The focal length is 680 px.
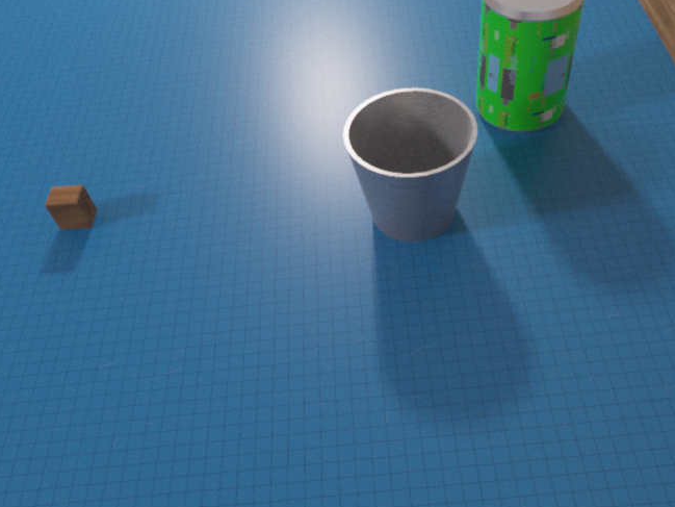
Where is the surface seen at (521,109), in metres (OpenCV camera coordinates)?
(0.147, -0.115, 0.543)

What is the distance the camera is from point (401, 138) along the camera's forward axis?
0.514 meters

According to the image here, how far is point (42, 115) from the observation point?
65.2 cm

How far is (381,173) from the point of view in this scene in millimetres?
439

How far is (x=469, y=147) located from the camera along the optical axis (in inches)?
17.52

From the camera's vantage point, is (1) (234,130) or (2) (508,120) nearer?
(2) (508,120)

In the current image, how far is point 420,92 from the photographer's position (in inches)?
19.20

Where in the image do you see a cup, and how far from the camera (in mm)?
[411,147], 519 mm

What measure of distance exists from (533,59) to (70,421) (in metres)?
0.410

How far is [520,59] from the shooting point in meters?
0.509

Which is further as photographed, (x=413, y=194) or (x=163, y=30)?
(x=163, y=30)

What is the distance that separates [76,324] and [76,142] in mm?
205

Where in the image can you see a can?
[527, 46]

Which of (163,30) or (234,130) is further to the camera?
(163,30)

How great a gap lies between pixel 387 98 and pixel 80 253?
0.263m

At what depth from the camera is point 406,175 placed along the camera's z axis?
43.5cm

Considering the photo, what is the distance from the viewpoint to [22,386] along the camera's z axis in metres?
0.462

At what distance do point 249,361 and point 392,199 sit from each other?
14.5 centimetres

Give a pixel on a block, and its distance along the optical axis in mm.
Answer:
(71, 207), 531 mm

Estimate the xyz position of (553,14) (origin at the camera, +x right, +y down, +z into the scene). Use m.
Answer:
(0.153, -0.169, 0.481)
